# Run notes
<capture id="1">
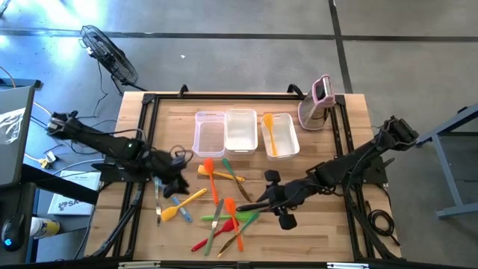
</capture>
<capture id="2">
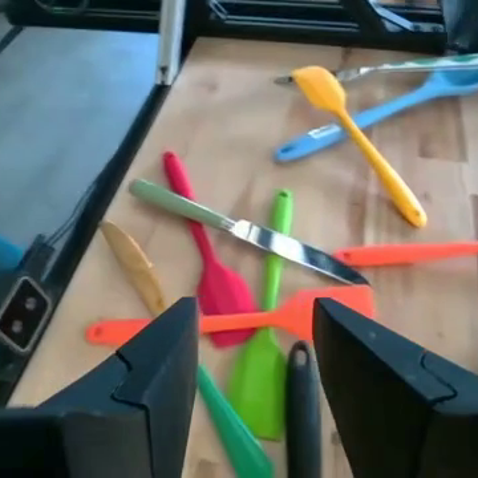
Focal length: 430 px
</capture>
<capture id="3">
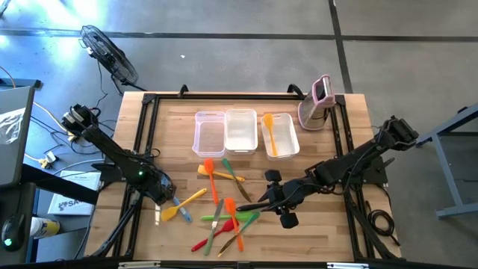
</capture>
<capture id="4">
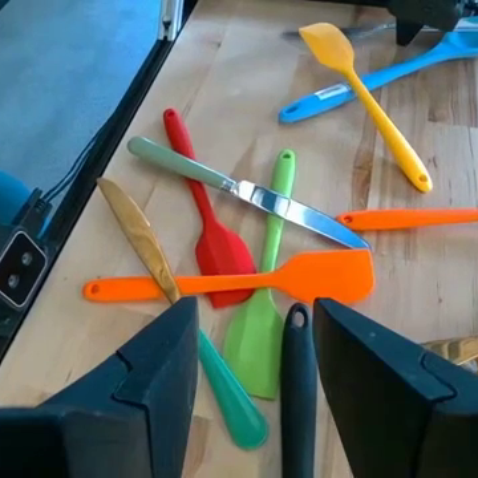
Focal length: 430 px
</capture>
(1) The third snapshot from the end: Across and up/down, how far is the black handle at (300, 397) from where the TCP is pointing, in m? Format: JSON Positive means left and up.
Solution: {"left_m": -0.041, "up_m": -0.140}
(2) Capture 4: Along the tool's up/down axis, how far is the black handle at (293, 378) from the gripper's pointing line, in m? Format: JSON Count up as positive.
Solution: {"up_m": -0.124}
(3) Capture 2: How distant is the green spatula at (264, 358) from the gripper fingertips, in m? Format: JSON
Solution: {"estimate_m": 0.200}
